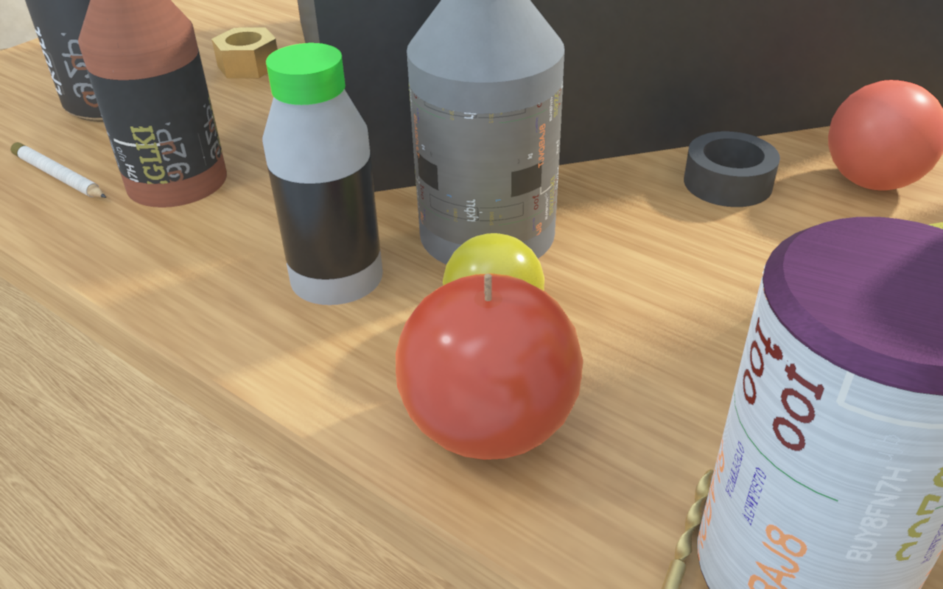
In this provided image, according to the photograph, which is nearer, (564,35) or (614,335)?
(614,335)

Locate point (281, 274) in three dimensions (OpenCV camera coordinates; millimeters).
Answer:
(-92, -9, 416)

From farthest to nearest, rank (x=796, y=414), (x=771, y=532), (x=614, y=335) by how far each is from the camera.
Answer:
1. (x=614, y=335)
2. (x=771, y=532)
3. (x=796, y=414)

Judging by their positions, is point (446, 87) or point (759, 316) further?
point (446, 87)

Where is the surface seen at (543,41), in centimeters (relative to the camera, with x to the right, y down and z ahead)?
(3.0, -10.7, 36.3)

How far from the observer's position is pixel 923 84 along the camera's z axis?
0.517 m

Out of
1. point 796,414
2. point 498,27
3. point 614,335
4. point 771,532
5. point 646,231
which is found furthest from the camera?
point 646,231

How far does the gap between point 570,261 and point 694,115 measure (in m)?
0.137

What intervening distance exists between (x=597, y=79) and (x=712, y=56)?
0.217ft

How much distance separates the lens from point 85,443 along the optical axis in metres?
1.339

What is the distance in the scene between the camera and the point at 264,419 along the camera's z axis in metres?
0.345

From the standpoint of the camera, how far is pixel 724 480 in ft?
0.828

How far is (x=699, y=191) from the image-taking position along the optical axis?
1.505ft

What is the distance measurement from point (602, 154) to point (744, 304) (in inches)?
5.54

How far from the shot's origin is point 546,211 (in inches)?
16.11

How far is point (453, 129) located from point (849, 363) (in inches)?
8.56

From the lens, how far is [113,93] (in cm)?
42.4

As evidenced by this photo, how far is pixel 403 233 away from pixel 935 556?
0.282m

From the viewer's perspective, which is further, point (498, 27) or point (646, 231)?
point (646, 231)

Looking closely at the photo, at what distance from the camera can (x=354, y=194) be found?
0.368 meters

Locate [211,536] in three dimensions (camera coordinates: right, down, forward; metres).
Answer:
(-0.363, 0.338, 1.202)

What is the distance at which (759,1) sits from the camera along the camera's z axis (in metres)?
0.457

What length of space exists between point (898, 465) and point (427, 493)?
0.539 feet
